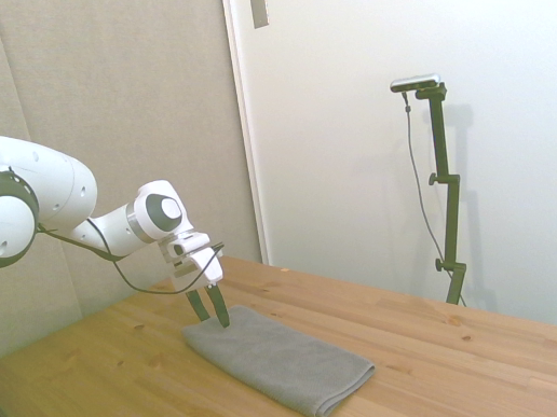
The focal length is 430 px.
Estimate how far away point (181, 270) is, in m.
0.967
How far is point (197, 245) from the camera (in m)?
0.888
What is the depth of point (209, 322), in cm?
99.0
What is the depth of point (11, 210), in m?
0.473
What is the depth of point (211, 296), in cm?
90.8
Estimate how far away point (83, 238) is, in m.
0.786
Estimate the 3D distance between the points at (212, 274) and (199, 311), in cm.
15.7
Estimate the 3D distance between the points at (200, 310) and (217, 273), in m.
0.156
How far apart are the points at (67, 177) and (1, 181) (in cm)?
13.5
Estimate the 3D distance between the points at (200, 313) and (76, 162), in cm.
47.5
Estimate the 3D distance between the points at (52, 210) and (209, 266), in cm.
34.2
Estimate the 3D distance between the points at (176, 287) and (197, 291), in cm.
5.8
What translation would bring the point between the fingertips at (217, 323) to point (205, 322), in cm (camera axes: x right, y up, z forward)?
-3.1, -0.5, 2.7
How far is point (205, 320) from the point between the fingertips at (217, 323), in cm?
4.3
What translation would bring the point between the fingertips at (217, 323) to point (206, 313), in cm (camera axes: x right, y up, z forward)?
-3.0, 1.5, 3.5
